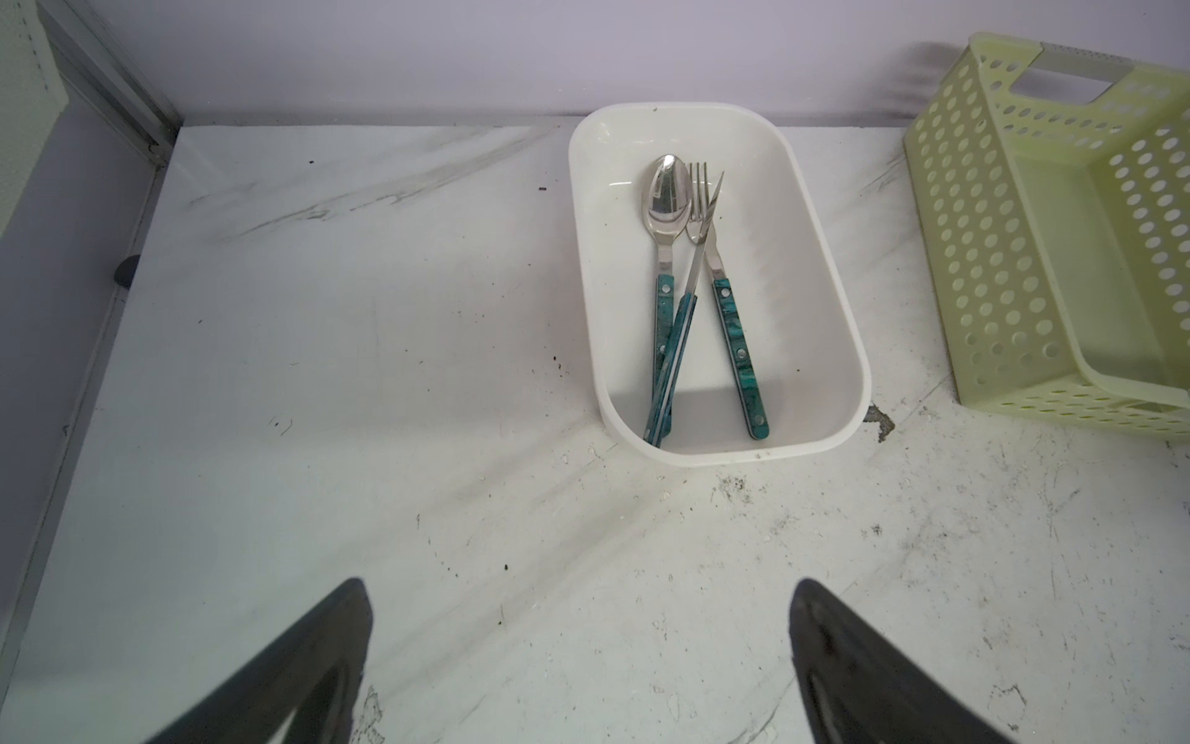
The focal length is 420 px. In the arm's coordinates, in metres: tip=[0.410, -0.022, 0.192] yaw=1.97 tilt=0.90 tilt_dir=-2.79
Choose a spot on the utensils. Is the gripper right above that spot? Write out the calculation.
Utensils: at (691, 290)
Going straight down, the gripper lands at: (563, 586)
Offset right in the picture ~ 0.094 m
Offset up in the picture ~ 0.186 m
Picture right, in the arm's axes = (cos(yaw), sin(yaw)) = (cos(1.97), sin(1.97)) = (-0.389, 0.921)
Picture up, in the arm's axes = (-sin(yaw), cos(yaw)) = (-0.921, -0.389)
Move = offset right * picture right + offset up * picture up = 0.094 * (-0.389, 0.921) + 0.186 * (-0.921, -0.389) = (-0.208, 0.014) m
Target = tip + move = (0.410, -0.022) + (-0.208, 0.014) = (0.202, -0.008) m
Distance to move = sqrt((-0.208)**2 + 0.014**2) = 0.208 m
Lined up (within 0.02 m)? 0.208 >= 0.02, so no
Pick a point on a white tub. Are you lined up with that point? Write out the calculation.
White tub: at (831, 270)
Going straight down, the gripper lands at: (563, 586)
Offset right in the picture ~ 0.166 m
Offset up in the picture ~ 0.168 m
Picture right, in the arm's axes = (cos(yaw), sin(yaw)) = (cos(1.97), sin(1.97)) = (-0.389, 0.921)
Picture up, in the arm's axes = (-sin(yaw), cos(yaw)) = (-0.921, -0.389)
Move = offset right * picture right + offset up * picture up = 0.166 * (-0.389, 0.921) + 0.168 * (-0.921, -0.389) = (-0.219, 0.088) m
Target = tip + move = (0.410, -0.022) + (-0.219, 0.088) = (0.191, 0.066) m
Distance to move = sqrt((-0.219)**2 + 0.088**2) = 0.236 m
Lined up (within 0.02 m)? 0.236 >= 0.02, so no
